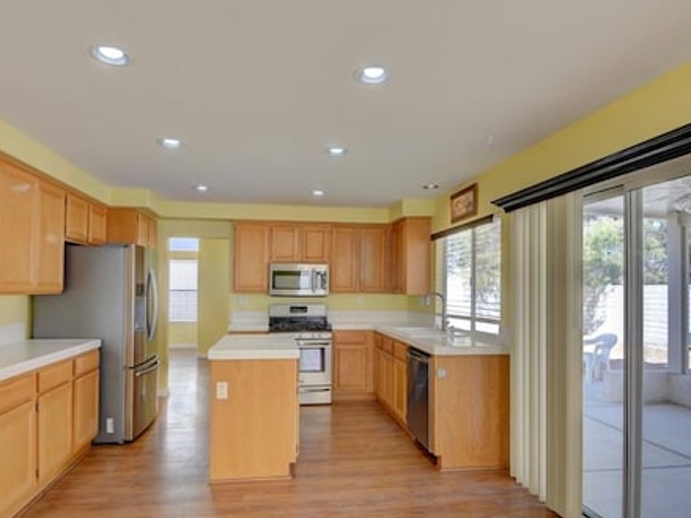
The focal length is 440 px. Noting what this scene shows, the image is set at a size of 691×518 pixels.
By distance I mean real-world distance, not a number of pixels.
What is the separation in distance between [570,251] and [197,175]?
3.17 metres

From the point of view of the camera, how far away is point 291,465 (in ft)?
11.3

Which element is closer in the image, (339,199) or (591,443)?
(591,443)

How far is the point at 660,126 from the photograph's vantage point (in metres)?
2.19

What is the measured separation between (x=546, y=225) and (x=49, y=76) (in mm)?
3009

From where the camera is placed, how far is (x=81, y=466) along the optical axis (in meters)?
3.35

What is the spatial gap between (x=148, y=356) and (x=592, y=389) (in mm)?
3840

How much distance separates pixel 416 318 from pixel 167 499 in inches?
151

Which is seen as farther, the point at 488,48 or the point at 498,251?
the point at 498,251

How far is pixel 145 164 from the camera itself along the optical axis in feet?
12.3

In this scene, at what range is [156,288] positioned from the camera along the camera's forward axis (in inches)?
185

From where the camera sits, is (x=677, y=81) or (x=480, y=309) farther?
(x=480, y=309)

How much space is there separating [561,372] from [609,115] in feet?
5.08

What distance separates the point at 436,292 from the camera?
526 centimetres

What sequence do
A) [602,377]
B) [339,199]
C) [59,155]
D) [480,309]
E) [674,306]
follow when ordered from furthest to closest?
[339,199] → [480,309] → [59,155] → [602,377] → [674,306]

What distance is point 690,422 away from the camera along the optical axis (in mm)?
2390

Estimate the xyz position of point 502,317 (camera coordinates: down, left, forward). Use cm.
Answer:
(50, -131, 374)

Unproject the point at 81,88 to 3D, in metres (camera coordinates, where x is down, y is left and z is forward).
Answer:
(-0.89, 1.39, 2.27)

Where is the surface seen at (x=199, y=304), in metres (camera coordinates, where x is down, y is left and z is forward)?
(0.91, 2.92, 8.58)

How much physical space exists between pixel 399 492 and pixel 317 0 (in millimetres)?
2990

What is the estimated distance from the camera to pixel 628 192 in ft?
8.28

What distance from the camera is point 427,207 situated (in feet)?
17.6

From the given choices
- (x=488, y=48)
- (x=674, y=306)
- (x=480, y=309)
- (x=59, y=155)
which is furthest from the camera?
(x=480, y=309)
